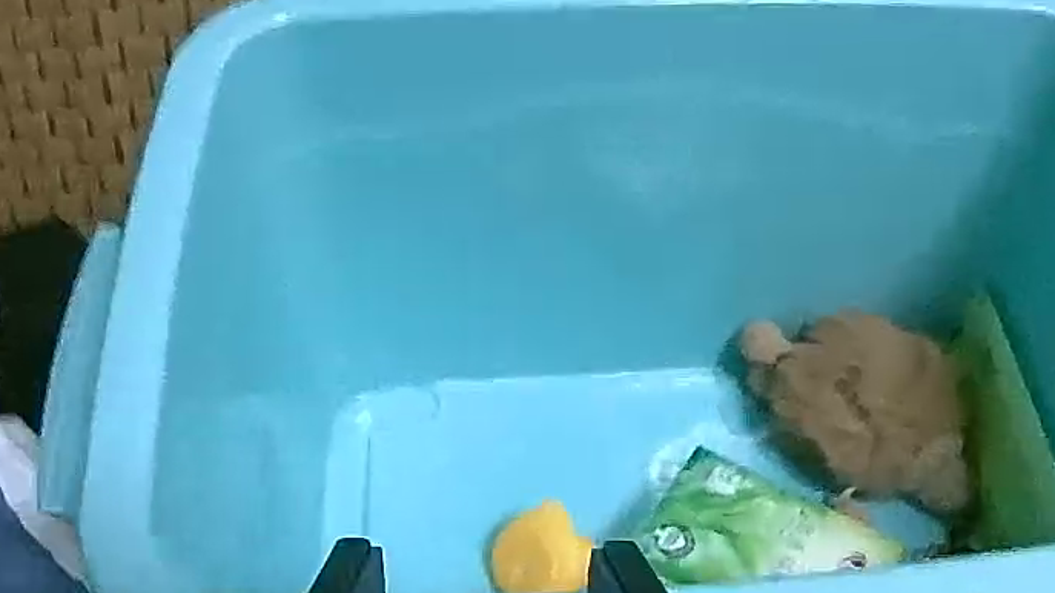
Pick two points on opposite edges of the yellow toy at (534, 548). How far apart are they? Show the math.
Physical size ≈ 3.3 cm
Endpoints: (485, 552), (592, 545)
Apparent size = √((592 - 485)² + (552 - 545)²) = 107 px
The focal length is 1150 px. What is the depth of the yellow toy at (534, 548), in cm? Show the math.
Distance = focal length · physical size / apparent size = 1150 · 3.3 / 107 = 35.5 cm
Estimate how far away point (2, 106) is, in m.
0.394
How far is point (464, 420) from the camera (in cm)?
38.3
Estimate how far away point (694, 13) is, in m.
0.289
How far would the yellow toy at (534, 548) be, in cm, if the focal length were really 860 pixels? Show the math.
Distance = focal length · physical size / apparent size = 860 · 3.3 / 107 = 26.5 cm
